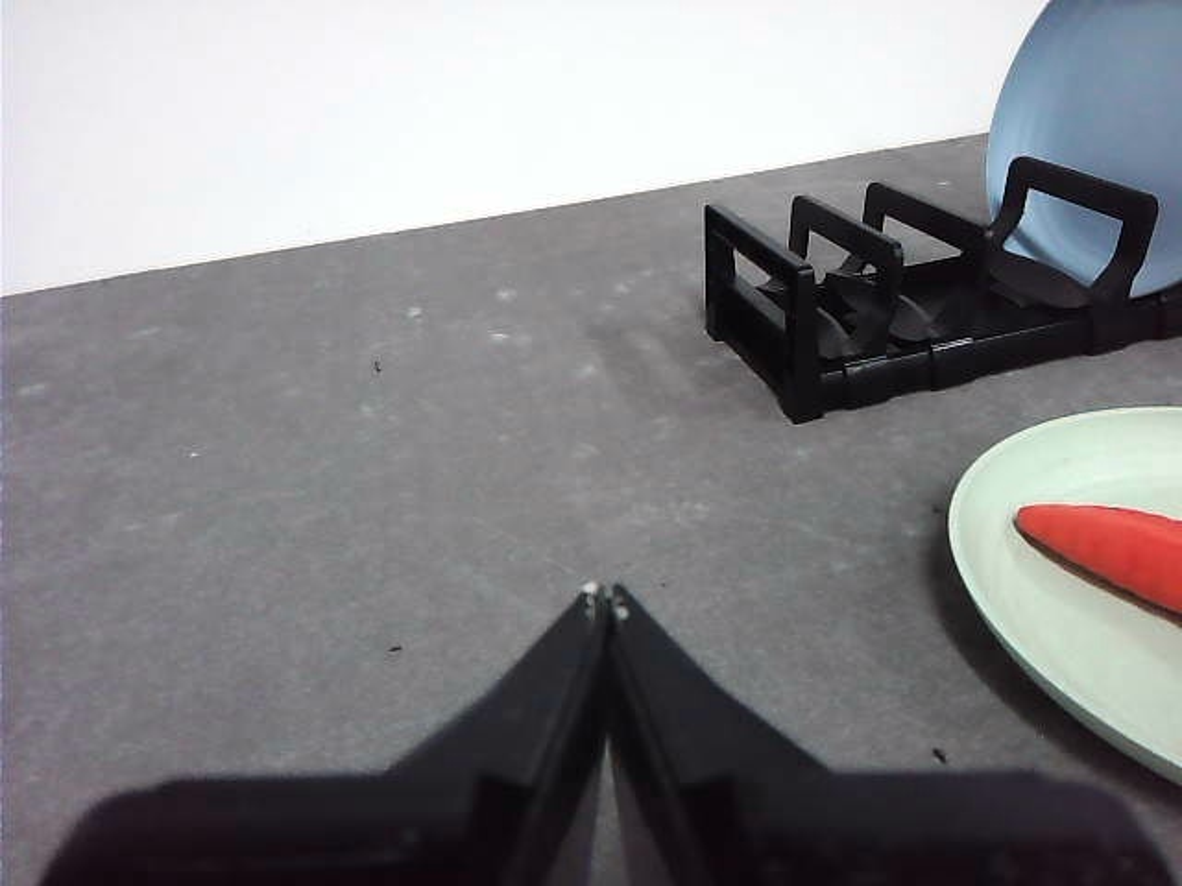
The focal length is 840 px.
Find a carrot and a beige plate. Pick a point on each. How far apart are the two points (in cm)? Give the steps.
Carrot: pixel (1127, 545), depth ≈ 28.5 cm
Beige plate: pixel (1101, 650), depth ≈ 27.5 cm
Difference in the image plane ≈ 3.6 cm
Depth difference = 28.5 - 27.5 = 1.0 cm
Straight-line distance = √(difference in the image plane² + depth difference²) = √(3.6² + 1.0²) = 3.7 cm
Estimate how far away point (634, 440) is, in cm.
41.6
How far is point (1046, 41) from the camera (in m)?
0.513
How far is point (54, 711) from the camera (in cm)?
29.4
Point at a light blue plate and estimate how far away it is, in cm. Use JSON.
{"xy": [1090, 102], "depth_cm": 49.6}
